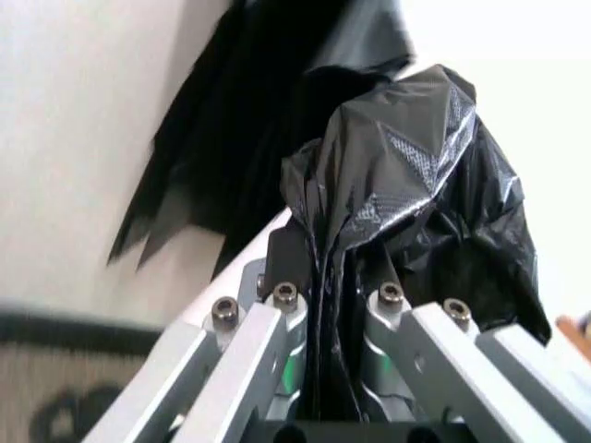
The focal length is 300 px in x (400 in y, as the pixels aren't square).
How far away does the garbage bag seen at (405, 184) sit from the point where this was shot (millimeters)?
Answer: 107
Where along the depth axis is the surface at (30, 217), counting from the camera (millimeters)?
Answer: 316
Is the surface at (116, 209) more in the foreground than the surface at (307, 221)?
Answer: No
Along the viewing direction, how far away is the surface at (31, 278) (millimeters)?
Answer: 350
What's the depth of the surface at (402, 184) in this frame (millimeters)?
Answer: 107
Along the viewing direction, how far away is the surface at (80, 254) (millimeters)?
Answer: 359
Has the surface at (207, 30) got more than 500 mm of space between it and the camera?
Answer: No
